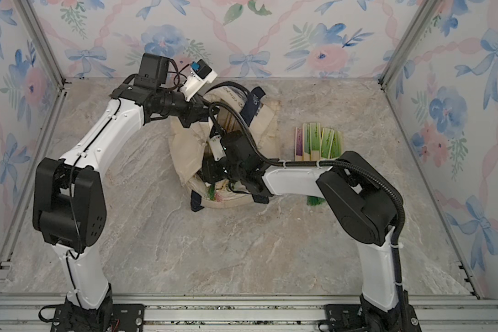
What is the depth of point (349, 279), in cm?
82.2
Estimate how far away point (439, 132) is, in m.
1.00
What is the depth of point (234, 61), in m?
1.21
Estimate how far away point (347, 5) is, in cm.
104.3
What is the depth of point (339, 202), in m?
0.54
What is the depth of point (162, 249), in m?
0.86
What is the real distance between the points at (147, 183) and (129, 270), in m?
0.23
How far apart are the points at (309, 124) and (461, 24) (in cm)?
48.7
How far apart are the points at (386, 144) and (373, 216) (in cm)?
62.4
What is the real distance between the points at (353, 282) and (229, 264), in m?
0.30
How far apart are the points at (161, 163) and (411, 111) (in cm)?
83.7
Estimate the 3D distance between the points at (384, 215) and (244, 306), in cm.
42.7
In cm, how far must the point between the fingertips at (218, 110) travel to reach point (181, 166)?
18.5
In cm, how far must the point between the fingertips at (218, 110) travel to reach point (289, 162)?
23.1
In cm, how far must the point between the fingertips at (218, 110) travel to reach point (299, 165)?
25.6
